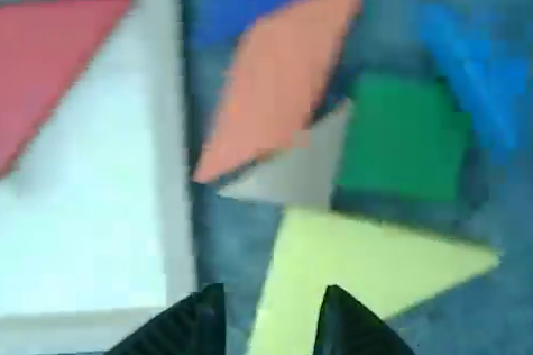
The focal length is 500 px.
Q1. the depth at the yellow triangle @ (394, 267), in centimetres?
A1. 15.6 cm

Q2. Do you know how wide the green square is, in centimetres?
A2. 3.6 cm

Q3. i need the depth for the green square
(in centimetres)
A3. 15.0 cm

